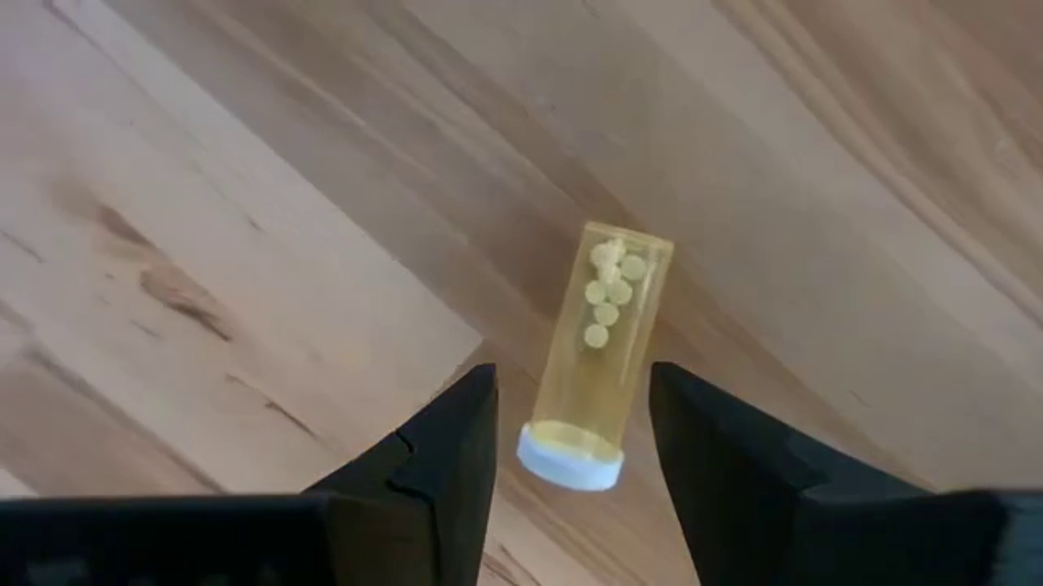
Can u tell how long the yellow bottle is Approximately 6.8 centimetres.
What does the yellow bottle measure across? Approximately 2.5 centimetres.
